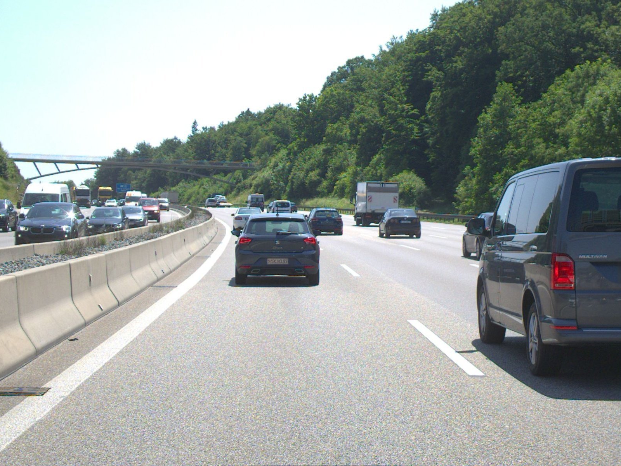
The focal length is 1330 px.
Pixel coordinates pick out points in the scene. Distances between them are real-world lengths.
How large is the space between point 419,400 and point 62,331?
5.30 m

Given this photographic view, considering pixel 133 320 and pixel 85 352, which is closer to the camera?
pixel 85 352

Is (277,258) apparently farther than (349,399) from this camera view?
Yes

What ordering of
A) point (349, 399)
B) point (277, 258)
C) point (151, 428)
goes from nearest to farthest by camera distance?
1. point (151, 428)
2. point (349, 399)
3. point (277, 258)

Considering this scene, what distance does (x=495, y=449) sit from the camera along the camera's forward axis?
8537 mm

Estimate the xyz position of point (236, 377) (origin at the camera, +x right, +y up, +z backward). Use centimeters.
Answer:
(-68, -131, -1223)

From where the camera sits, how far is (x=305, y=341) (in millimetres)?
15520

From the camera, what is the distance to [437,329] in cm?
1710

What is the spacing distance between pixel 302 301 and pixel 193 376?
33.1ft

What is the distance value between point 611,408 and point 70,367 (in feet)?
17.5

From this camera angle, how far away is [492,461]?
819cm

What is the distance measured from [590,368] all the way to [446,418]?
142 cm

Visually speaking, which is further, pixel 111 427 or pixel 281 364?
pixel 281 364

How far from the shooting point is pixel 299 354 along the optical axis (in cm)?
1416

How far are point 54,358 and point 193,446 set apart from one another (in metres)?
5.30

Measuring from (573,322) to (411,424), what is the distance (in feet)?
6.26

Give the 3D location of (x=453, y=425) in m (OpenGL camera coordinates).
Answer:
(1.02, -1.36, -9.48)

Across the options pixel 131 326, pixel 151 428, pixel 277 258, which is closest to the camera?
pixel 151 428

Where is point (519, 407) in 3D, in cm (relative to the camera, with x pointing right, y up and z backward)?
(163, -135, -1038)

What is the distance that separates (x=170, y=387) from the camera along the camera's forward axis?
450 inches

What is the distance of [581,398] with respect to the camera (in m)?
10.8

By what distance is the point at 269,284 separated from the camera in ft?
88.1

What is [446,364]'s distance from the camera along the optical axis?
13.3 m
